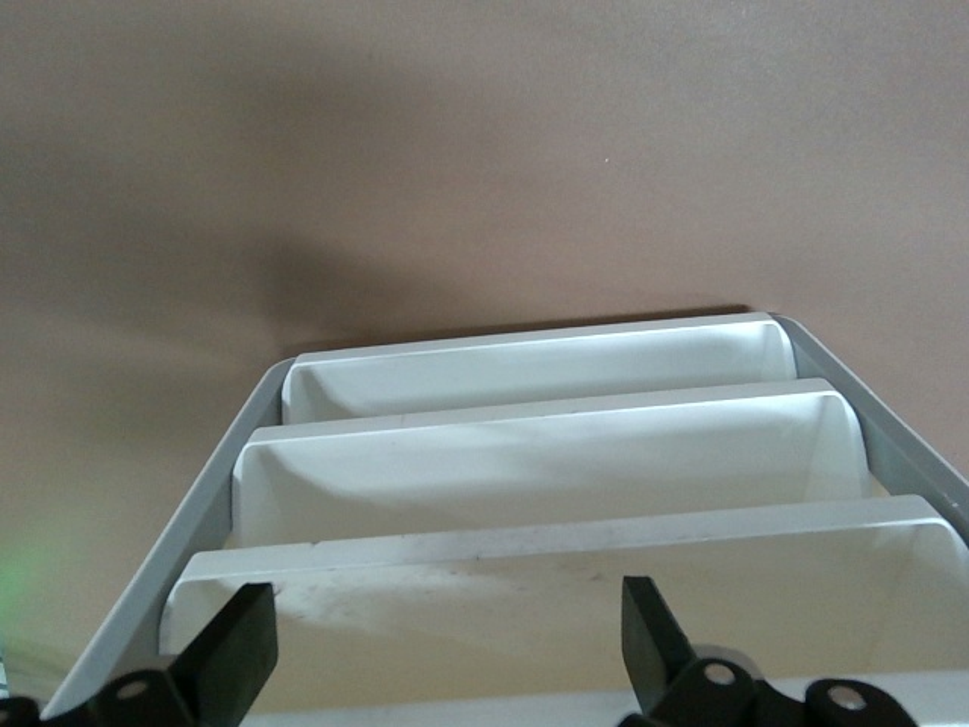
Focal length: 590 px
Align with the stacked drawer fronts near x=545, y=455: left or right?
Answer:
Right
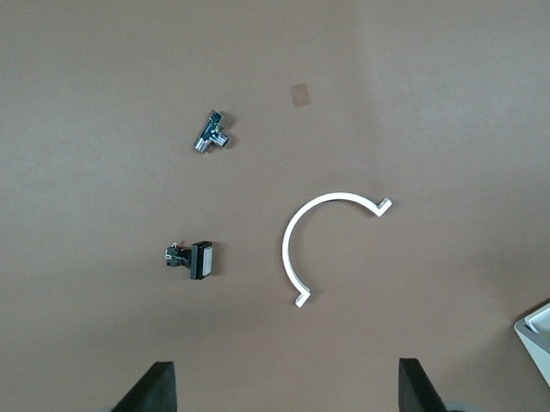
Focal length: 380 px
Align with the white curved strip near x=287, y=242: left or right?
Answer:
Left
